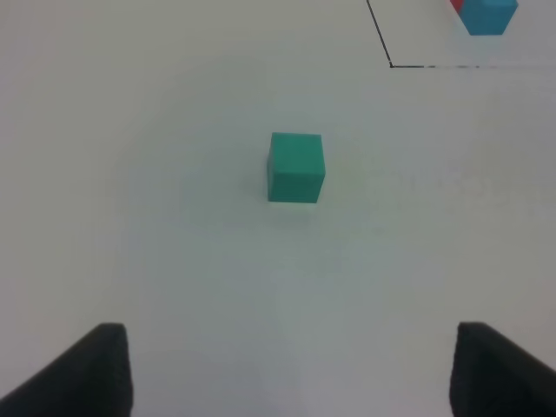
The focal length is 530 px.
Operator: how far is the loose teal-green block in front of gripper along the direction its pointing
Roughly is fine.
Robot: Measured along the approach axis, the fingertips are short of the loose teal-green block by 11 inches.
